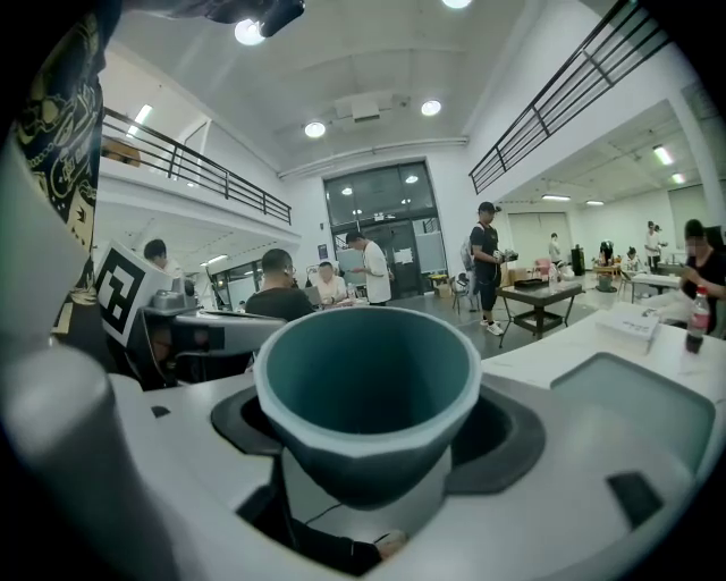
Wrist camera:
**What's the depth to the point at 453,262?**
Roughly 4.97 m from the viewpoint.

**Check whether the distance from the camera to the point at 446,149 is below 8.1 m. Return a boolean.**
True

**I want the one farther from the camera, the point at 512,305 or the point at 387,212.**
The point at 387,212 is farther.

